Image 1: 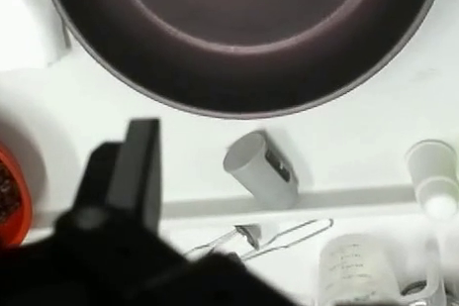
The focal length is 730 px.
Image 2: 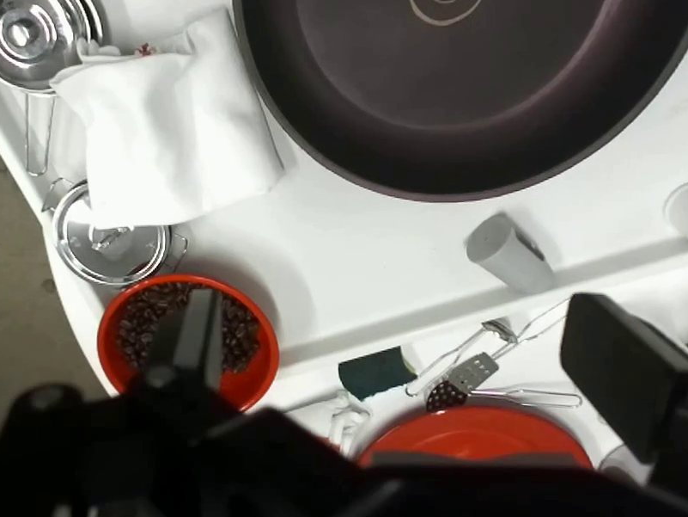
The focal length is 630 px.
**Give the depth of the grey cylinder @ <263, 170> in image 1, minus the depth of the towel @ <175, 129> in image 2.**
156 mm

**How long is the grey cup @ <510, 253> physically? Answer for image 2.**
Approximately 76 mm

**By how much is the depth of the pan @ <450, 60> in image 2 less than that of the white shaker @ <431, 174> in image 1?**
132 mm

